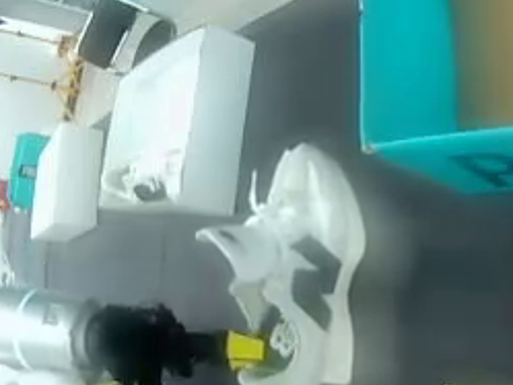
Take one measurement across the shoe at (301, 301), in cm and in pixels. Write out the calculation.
Actual size ≈ 22.4 cm
Edge pixels: (269, 192), (326, 384)
Apparent size = sqrt((326 - 269)^2 + (384 - 192)^2) = 200 px
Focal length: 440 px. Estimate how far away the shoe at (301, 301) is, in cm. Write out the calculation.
Distance from the camera = focal length * actual size / apparent size = 440 * 22.4 / 200 = 49.3 cm
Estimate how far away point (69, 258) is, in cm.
141.2
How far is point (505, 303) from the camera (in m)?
0.351
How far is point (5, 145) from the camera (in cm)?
369.8
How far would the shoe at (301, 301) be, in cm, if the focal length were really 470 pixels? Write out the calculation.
Distance from the camera = focal length * actual size / apparent size = 470 * 22.4 / 200 = 52.6 cm
